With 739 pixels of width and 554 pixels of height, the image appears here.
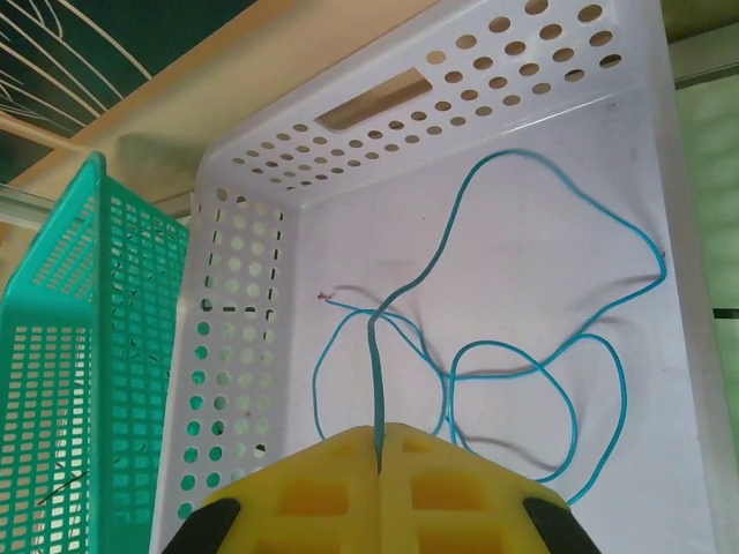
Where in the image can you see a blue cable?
(543, 369)

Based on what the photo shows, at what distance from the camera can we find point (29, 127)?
409 mm

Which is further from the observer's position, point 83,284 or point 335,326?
point 83,284

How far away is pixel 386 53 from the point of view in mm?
204

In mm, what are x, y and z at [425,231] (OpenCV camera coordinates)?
(33, -29, 264)

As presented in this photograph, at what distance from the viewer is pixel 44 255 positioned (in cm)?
45.9

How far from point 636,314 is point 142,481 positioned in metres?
0.287

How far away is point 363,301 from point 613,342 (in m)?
0.144

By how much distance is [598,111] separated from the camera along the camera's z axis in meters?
0.210

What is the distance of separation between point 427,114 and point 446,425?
0.526ft

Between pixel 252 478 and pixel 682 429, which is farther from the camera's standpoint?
pixel 682 429

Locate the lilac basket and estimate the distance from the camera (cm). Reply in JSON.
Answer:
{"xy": [289, 231], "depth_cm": 33.4}

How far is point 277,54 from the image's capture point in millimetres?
267

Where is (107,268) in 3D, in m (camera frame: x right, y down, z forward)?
(-0.186, -0.010, 0.322)

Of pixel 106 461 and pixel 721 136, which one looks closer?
pixel 721 136

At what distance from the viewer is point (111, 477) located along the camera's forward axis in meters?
0.256

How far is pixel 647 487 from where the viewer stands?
0.562ft

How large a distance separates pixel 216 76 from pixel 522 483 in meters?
0.308

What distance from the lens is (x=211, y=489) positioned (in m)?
0.265
